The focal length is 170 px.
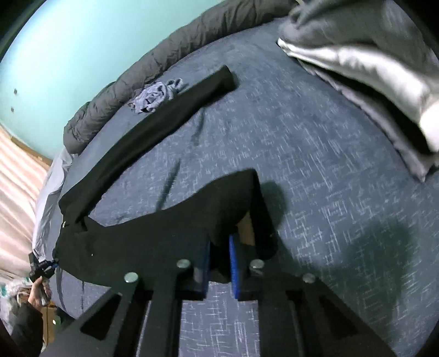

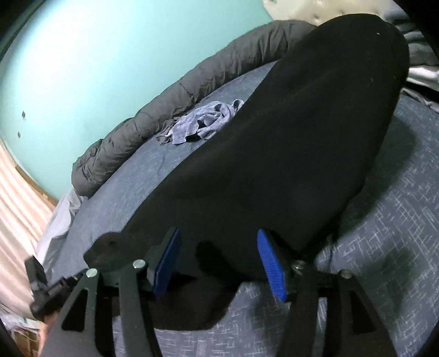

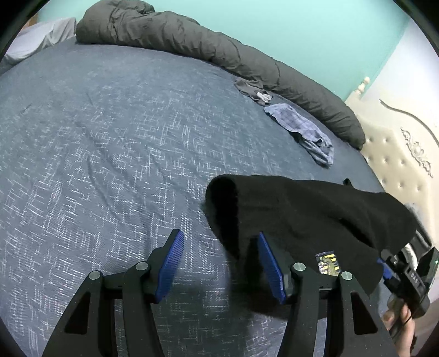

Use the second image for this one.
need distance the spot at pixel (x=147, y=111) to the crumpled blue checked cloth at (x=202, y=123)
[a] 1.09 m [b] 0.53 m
b
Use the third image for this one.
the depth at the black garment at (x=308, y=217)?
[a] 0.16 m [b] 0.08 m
a
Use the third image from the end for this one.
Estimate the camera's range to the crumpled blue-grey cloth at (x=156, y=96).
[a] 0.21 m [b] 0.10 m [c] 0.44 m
c
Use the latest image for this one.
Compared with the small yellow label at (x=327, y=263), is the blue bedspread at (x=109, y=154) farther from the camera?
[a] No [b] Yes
b
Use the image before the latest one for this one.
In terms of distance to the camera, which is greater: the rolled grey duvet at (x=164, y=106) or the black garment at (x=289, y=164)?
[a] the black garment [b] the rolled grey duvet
b
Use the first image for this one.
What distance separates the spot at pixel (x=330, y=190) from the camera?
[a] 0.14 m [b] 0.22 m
a
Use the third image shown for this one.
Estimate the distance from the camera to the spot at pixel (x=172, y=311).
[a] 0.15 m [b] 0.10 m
b
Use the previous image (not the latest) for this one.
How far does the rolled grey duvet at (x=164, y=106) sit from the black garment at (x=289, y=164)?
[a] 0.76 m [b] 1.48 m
a
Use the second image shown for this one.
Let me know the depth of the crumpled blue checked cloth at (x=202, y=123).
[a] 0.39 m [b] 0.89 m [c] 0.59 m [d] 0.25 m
a
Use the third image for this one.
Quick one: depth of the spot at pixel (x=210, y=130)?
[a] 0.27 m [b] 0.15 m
a
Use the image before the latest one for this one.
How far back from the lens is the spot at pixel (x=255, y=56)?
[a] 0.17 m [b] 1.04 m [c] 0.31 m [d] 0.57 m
d
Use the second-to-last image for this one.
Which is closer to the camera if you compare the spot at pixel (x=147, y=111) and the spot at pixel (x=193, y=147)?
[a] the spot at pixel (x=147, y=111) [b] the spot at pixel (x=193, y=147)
b
